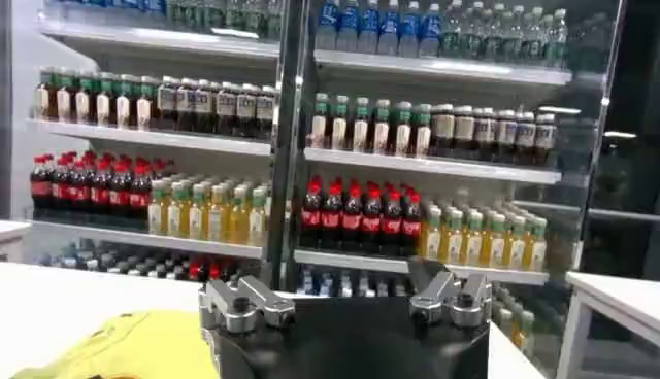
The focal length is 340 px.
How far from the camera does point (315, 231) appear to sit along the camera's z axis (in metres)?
1.213

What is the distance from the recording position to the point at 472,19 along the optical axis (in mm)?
1198

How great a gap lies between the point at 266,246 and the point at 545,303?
3.230 ft

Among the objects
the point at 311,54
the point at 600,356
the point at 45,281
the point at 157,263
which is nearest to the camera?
the point at 45,281

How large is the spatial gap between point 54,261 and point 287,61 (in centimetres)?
114.7

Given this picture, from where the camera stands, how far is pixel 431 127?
1.205 m

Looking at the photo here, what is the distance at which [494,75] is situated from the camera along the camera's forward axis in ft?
3.870

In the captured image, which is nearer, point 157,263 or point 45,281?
point 45,281

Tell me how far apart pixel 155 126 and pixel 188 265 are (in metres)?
0.544

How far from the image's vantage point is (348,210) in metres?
1.198

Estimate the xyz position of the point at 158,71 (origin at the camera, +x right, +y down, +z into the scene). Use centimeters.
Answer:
(-74.4, -52.7, 143.4)

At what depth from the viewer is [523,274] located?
3.821 ft

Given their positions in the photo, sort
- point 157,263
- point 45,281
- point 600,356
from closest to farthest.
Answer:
1. point 45,281
2. point 157,263
3. point 600,356

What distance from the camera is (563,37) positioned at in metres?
1.177

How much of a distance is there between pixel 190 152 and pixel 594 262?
2.230 meters

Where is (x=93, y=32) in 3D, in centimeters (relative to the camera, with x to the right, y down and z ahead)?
(-84.3, -57.3, 118.2)

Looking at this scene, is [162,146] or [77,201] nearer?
[77,201]

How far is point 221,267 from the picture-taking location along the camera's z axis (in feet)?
4.225

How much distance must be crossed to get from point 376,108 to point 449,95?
1.186 ft

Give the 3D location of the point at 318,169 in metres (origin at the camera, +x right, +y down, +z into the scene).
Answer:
(-0.066, -0.111, 1.422)

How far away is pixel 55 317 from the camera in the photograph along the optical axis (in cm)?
50.6

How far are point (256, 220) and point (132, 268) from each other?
21.30 inches
